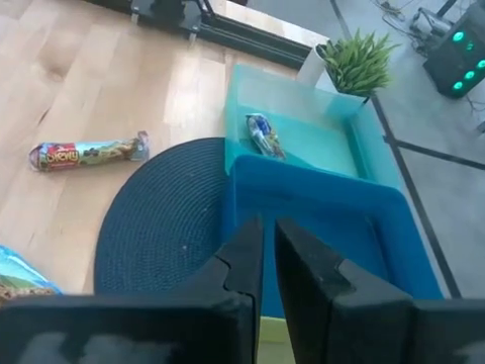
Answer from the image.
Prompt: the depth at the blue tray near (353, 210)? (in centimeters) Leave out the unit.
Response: 49.9

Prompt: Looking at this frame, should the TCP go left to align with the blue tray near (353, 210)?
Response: No

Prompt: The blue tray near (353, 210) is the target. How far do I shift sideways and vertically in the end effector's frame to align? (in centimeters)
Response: 17.0 to the right, 16.4 down

